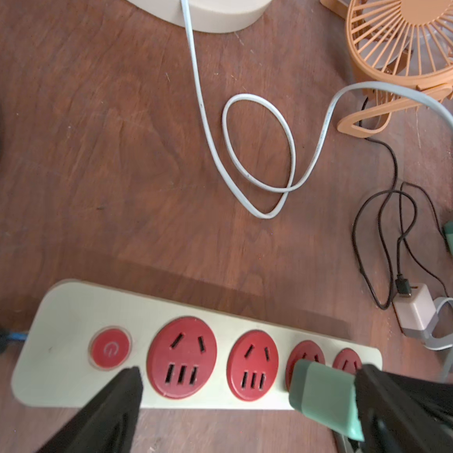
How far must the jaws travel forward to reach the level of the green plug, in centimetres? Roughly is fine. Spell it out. three centimetres
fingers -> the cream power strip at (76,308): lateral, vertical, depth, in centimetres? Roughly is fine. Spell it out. seven centimetres left; one centimetre up; two centimetres forward
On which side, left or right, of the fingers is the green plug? right
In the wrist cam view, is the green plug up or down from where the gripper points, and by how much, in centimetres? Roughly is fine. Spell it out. six centimetres down
